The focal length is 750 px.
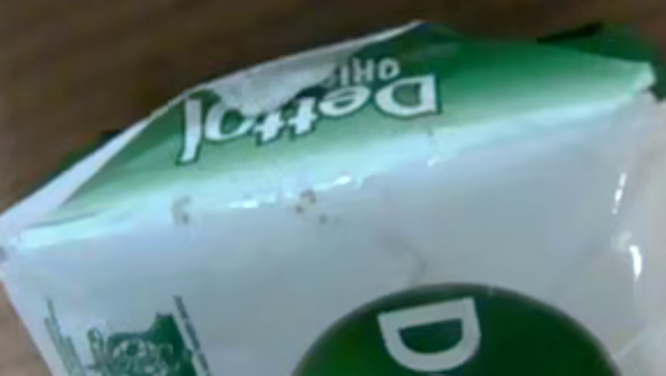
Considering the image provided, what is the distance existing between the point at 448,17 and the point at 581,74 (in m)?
0.03

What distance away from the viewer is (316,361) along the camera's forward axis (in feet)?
0.18

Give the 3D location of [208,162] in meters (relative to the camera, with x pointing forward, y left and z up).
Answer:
(0.057, 0.009, 0.002)

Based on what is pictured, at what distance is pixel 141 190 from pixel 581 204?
32 millimetres

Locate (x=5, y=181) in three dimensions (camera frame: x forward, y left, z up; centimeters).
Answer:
(8.8, 3.5, 0.1)

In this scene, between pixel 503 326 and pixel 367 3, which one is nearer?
pixel 503 326

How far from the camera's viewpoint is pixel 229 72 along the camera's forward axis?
0.263ft

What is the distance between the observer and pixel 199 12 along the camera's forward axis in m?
0.08

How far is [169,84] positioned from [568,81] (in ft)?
0.15

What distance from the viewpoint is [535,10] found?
73mm

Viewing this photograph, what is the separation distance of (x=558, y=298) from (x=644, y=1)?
3.6cm

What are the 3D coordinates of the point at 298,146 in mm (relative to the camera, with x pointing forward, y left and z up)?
(55, 2, 3)

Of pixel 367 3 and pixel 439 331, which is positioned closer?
pixel 439 331

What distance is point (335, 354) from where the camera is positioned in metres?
0.06

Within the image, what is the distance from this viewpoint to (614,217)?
0.162 feet

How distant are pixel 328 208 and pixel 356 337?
10 mm

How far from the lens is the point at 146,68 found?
0.08m

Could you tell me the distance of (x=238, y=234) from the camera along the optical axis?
0.177ft

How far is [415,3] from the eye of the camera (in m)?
0.07

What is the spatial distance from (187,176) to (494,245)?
2.3 cm
